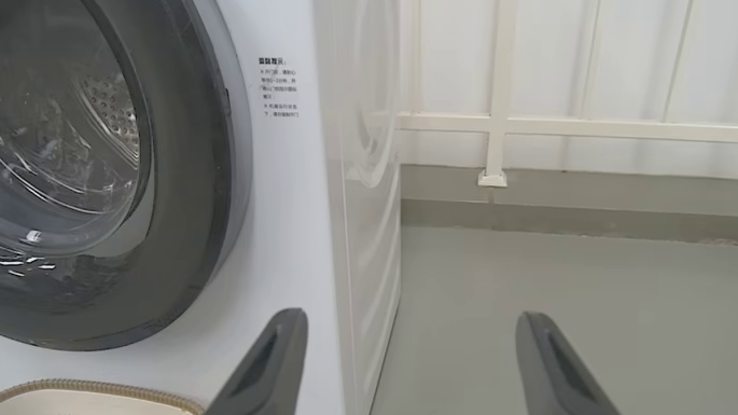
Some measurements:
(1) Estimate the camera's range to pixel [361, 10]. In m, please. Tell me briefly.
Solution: Looking through the camera, pixel [361, 10] is about 0.512m away.
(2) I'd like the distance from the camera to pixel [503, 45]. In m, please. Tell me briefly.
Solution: Looking through the camera, pixel [503, 45] is about 1.113m away.
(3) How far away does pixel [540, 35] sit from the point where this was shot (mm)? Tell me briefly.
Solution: Pixel [540, 35] lies at roughly 1142mm from the camera.
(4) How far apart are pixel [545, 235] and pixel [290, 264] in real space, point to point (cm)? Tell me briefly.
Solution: Taking depth into account, pixel [545, 235] and pixel [290, 264] are 81.2cm apart.
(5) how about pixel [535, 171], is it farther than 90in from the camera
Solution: No
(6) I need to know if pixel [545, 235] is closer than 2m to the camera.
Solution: Yes
